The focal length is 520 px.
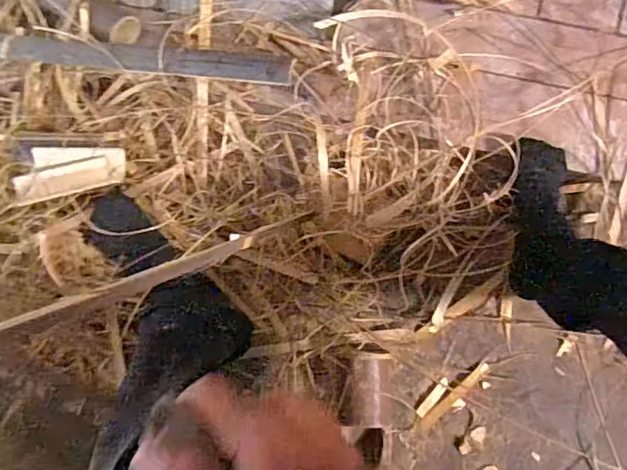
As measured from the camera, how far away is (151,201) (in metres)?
0.815

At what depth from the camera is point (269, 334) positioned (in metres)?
0.822

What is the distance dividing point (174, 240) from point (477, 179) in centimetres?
47.7

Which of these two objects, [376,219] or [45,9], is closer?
[376,219]

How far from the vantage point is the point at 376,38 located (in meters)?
0.837

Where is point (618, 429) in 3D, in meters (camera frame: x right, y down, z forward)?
(0.434, 0.274, 0.763)

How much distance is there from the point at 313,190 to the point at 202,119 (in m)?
0.225

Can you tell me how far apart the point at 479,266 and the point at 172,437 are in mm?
604

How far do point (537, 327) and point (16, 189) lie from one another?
81.7 cm

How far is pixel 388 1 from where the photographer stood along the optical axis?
2.688 feet

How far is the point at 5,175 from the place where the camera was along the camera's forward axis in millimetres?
800

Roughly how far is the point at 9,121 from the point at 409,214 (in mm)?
674

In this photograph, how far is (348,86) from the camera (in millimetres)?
815

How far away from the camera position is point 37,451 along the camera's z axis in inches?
21.72

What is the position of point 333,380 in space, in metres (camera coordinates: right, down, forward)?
(0.031, 0.218, 0.810)

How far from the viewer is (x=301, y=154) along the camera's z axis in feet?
2.783

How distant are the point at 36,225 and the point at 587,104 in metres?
0.850

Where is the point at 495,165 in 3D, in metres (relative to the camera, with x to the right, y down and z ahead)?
(0.275, -0.106, 0.773)

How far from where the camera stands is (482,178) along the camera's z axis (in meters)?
0.786
